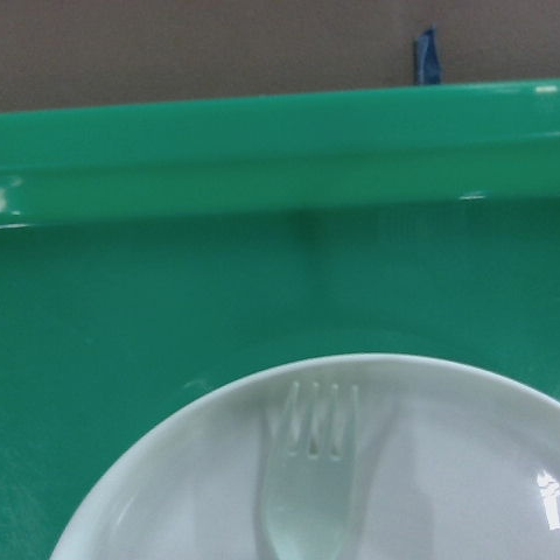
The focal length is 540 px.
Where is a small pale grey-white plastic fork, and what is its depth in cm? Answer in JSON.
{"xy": [308, 478], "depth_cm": 15.3}
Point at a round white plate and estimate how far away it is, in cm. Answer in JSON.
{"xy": [476, 467], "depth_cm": 15.3}
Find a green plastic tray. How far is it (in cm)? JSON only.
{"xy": [109, 263], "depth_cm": 16.0}
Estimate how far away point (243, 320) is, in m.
0.160
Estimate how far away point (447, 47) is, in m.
0.157
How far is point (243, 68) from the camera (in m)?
0.158
